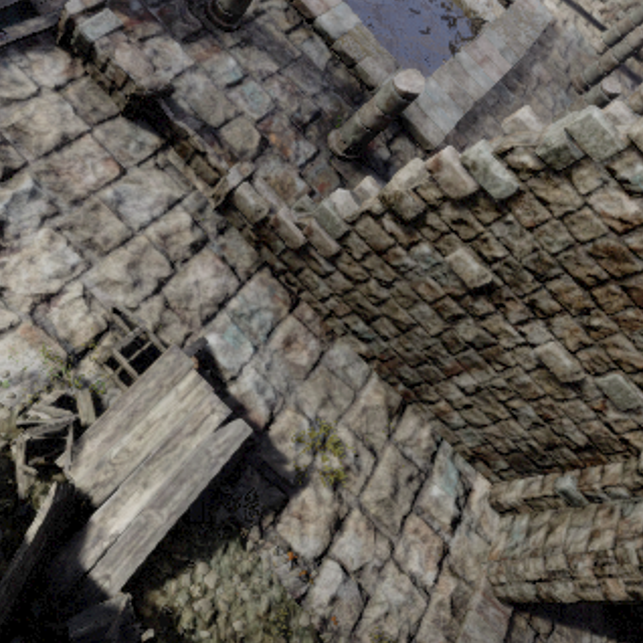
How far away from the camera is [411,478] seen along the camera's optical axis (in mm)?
10599

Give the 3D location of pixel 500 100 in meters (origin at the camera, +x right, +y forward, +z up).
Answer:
(4.80, 16.50, 5.94)

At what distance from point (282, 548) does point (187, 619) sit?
4.87ft

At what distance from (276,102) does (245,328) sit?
4710mm

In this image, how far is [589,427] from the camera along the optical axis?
366 inches

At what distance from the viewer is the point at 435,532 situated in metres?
10.5

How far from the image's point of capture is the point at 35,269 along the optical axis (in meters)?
8.52

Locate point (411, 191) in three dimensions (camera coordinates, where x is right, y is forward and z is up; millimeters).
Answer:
(1175, 8230, 1720)

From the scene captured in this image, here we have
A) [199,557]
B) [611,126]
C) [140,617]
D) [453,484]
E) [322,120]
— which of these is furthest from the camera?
[322,120]

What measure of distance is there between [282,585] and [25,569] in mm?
3253

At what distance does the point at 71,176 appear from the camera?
30.1ft

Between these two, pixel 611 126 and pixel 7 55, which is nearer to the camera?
pixel 611 126

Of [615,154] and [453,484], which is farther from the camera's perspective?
[453,484]

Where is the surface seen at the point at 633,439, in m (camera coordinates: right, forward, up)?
(4.19, 8.99, -1.51)

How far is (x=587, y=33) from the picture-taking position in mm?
21423

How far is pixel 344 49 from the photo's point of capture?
13139mm

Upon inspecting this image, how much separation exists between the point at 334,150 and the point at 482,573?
7.55m

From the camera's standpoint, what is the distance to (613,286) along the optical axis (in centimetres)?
760

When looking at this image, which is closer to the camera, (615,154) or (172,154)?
(615,154)

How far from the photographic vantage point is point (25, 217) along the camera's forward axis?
28.4 feet

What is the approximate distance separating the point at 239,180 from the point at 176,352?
310cm

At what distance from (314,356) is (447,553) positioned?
352 centimetres

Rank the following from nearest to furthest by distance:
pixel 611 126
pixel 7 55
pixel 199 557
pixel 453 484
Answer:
1. pixel 611 126
2. pixel 199 557
3. pixel 7 55
4. pixel 453 484
